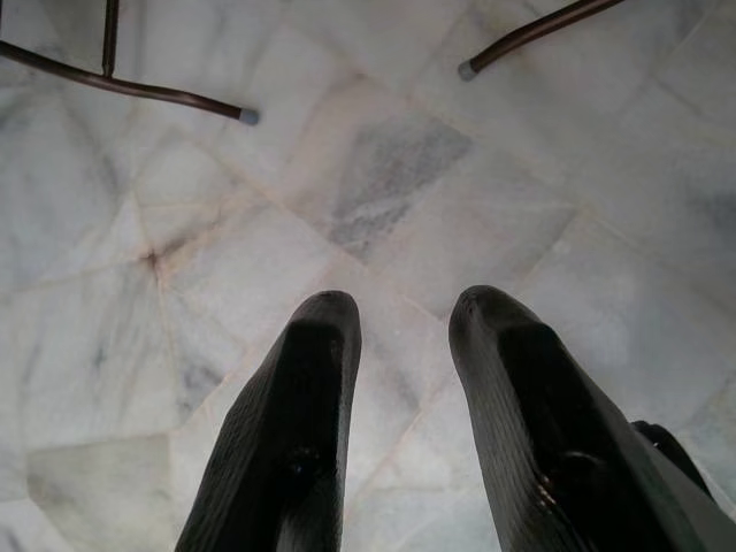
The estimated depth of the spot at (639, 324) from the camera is 0.631 m.
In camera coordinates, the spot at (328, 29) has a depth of 0.833 m.
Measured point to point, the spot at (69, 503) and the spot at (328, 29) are 1.010 m apart.
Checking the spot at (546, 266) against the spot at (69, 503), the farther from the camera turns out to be the spot at (69, 503).
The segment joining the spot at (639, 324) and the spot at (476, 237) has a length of 0.250 m.
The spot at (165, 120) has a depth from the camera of 0.883 m.
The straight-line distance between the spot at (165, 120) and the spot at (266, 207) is 0.282 m.
